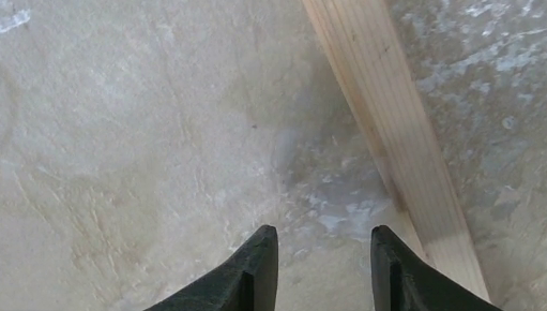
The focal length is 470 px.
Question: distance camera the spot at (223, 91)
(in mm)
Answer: ~146mm.

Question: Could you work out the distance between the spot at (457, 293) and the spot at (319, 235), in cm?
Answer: ~9cm.

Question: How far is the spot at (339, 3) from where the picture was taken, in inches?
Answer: ~5in.

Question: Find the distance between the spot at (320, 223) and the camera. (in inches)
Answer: ~7in.

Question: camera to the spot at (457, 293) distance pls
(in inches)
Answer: ~3in.

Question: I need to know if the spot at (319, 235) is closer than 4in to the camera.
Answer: No.

